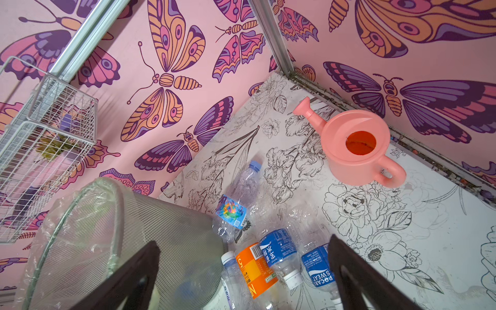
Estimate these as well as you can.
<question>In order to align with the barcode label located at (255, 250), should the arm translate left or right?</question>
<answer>Right.</answer>
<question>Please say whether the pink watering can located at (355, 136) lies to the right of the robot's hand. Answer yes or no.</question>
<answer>Yes.</answer>
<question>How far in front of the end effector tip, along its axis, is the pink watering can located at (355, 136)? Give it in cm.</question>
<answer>20.6 centimetres.</answer>
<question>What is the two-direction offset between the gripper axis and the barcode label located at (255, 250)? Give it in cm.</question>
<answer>Right: 2.3 centimetres; down: 24.4 centimetres.</answer>
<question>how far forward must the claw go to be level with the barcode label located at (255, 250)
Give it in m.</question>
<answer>0.177 metres.</answer>
